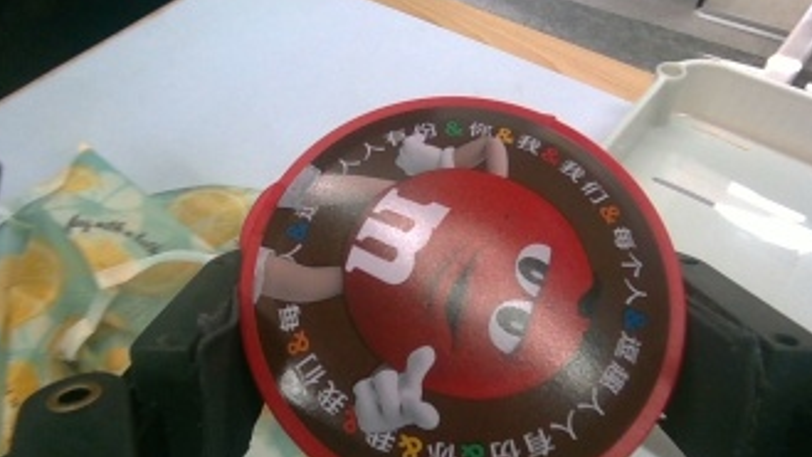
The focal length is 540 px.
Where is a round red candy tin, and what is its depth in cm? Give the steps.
Position in the image: (465, 295)
Endpoints: (243, 310), (682, 310)
Apparent size = 682 - 243 = 439 px
Real size: about 6.3 cm
Depth = focal length * real size / apparent size = 540 * 6.3 / 439 = 7.7 cm
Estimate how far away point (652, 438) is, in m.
0.229
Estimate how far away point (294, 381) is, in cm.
7.6
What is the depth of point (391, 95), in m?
0.375
